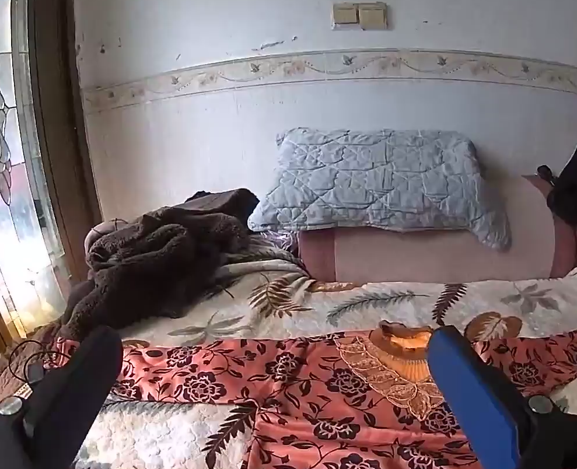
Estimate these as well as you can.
* **real distance point 488,52 to point 151,413 (centimeters):** 126.9
* **point 187,42 / point 184,462 distance (centimeters):** 119.7
* **greater camera distance (point 561,143, point 156,344):** point 561,143
* **Distance (point 268,424, point 561,143) (centimeters):** 121.5
